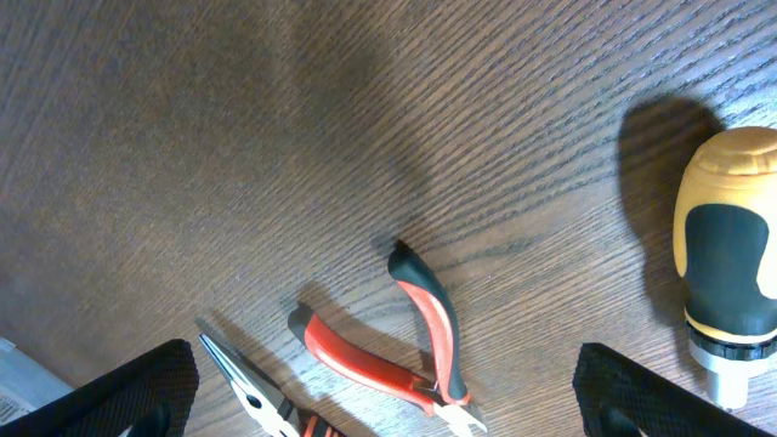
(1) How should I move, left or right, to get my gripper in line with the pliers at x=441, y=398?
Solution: Pretty sure it's right.
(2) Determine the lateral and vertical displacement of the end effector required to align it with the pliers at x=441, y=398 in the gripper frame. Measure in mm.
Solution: It's 26 mm right and 82 mm down.
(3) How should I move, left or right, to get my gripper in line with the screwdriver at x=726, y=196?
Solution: Pretty sure it's right.
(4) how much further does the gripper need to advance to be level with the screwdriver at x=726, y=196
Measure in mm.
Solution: That'd be 26 mm.
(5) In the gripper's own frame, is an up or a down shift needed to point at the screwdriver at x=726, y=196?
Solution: Move up.
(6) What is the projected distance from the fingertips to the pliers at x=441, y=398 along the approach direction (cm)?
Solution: 6.0 cm more.
